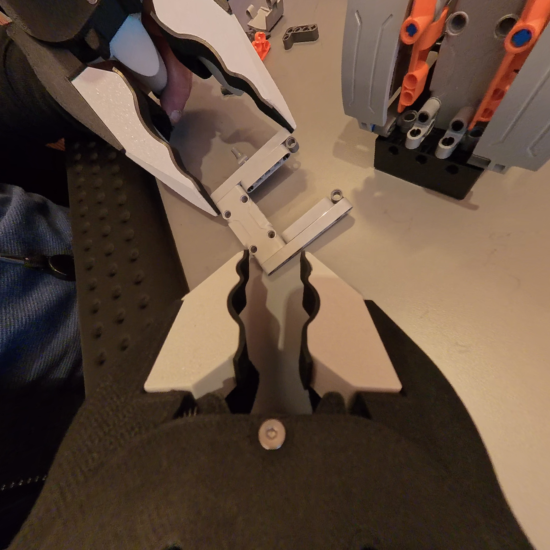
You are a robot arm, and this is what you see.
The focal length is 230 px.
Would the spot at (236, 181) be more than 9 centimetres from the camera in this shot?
yes
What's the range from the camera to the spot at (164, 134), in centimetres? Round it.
about 19 centimetres
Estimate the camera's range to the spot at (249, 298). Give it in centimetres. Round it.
about 16 centimetres
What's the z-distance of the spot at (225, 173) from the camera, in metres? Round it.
about 0.21 metres
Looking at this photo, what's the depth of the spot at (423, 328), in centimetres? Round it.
about 12 centimetres
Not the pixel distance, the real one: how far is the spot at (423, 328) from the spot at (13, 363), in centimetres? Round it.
about 29 centimetres
